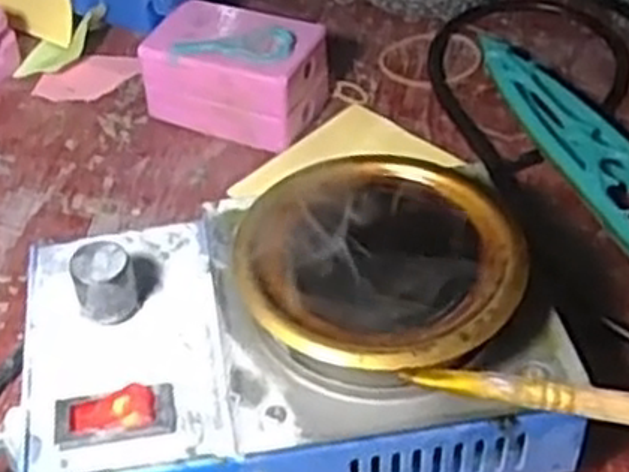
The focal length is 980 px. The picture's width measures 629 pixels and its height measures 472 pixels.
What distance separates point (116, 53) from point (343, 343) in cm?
25.7

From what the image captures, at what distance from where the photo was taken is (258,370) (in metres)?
0.275

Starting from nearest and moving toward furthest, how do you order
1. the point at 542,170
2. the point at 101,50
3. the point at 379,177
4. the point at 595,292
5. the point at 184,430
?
the point at 184,430 < the point at 379,177 < the point at 595,292 < the point at 542,170 < the point at 101,50

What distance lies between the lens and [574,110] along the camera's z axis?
39.3cm

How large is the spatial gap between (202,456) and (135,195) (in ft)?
0.509

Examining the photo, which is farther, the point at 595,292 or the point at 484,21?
the point at 484,21

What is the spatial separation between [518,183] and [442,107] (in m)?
0.053

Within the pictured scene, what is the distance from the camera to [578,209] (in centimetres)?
37.3

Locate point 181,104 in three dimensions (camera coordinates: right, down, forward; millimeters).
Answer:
(-55, -55, 406)

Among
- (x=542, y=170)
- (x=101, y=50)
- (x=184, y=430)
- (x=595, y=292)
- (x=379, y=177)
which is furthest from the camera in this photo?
(x=101, y=50)

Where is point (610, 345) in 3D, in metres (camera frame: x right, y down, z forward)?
(0.094, 0.034, 0.331)

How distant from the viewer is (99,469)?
257mm

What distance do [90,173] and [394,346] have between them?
0.190m

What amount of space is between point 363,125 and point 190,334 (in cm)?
15.6

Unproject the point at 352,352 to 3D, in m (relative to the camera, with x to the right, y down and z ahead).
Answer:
(0.009, 0.029, 0.255)

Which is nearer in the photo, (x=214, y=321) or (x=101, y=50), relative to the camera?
(x=214, y=321)

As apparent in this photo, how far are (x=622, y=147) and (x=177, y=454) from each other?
21.0 cm

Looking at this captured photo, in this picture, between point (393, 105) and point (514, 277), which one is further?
point (393, 105)

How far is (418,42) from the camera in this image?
0.455 metres

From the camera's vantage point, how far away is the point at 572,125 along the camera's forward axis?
1.273 feet

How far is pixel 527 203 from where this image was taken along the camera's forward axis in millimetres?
380

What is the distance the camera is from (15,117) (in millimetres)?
428

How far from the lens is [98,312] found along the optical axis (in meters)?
0.285
